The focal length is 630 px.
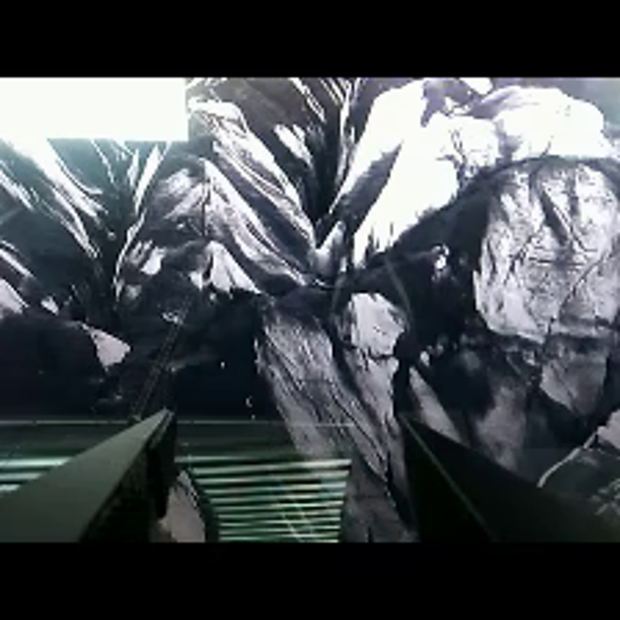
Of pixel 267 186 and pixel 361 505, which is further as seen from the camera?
pixel 361 505

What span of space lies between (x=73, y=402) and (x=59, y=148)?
13.5 cm

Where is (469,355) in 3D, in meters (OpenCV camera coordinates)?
(0.094, 0.006, 0.302)

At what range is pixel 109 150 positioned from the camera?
0.881ft

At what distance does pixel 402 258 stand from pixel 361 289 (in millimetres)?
23

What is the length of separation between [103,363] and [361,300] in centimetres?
13.4

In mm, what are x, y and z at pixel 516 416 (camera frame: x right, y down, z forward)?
(122, 36, 317)

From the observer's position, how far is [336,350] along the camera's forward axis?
0.308 meters

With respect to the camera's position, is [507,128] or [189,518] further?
[189,518]

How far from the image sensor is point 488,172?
0.846 ft

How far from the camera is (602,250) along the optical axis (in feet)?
0.885

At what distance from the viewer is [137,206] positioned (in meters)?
0.280

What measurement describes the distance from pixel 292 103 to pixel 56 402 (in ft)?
0.647

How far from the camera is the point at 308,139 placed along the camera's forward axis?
258 millimetres

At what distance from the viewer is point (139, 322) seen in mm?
311

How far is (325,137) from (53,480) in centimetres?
20.5

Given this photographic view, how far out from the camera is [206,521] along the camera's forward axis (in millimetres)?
374

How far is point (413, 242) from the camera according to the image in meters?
0.276

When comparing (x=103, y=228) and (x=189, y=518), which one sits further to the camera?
(x=189, y=518)

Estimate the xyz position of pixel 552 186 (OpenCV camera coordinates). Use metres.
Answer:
(0.114, -0.064, 0.258)

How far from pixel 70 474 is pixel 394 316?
0.741ft
